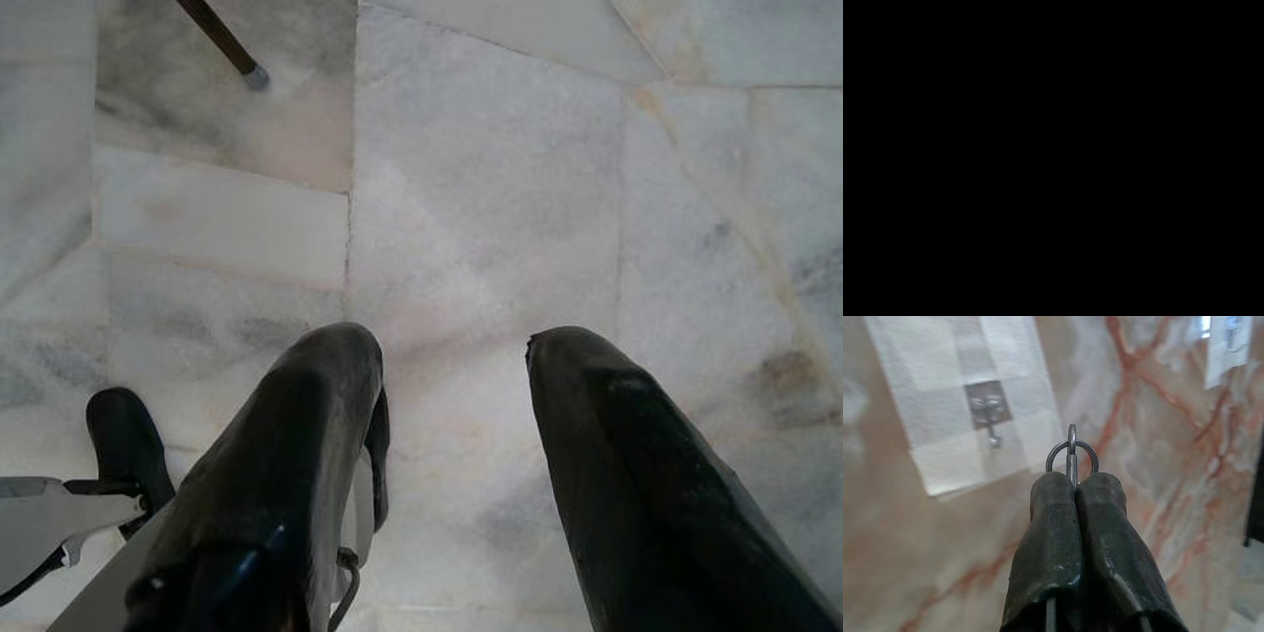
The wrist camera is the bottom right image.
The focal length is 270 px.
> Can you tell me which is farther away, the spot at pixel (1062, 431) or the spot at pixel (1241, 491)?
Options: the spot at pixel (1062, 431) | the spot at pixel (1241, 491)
the spot at pixel (1241, 491)
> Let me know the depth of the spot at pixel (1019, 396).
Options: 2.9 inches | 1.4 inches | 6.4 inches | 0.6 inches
6.4 inches
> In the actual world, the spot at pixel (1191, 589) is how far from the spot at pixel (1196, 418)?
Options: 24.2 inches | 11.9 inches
11.9 inches
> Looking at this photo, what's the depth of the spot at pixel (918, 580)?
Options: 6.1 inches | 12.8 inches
6.1 inches
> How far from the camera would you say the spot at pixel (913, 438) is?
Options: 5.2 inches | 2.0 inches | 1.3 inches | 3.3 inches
5.2 inches
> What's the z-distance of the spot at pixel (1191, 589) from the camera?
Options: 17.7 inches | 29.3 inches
17.7 inches
